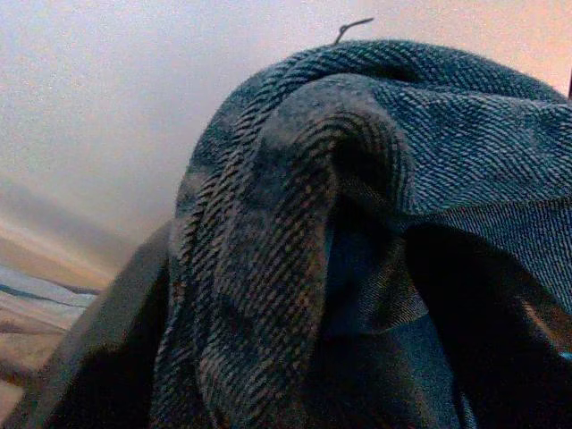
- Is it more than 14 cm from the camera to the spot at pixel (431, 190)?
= no
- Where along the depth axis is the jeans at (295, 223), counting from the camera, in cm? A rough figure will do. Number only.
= 6
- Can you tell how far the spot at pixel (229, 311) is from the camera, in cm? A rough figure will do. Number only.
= 6
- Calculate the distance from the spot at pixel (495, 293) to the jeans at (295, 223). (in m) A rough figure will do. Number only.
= 0.04
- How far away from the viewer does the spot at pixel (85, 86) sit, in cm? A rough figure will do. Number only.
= 29
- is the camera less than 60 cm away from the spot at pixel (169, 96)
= yes
